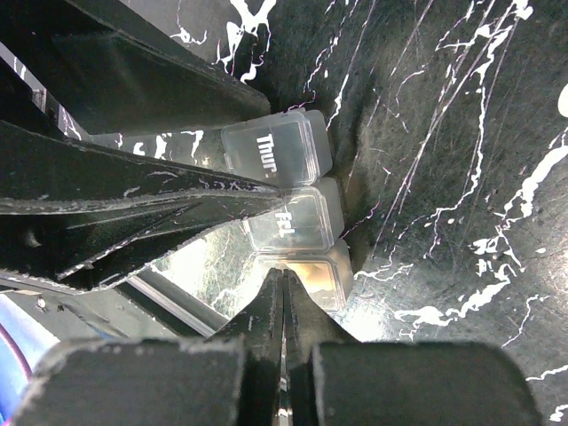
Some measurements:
In this image, is the box seen at 279,150 narrower than 6.7 centimetres?
=> yes
How long does the box seen at 279,150 measure from end to end? Roughly is fine. Say it as you would aloud.
=> four centimetres
i need the depth for the box seen at 279,150
Roughly is fine. Say it as you would aloud.
=> thirteen centimetres
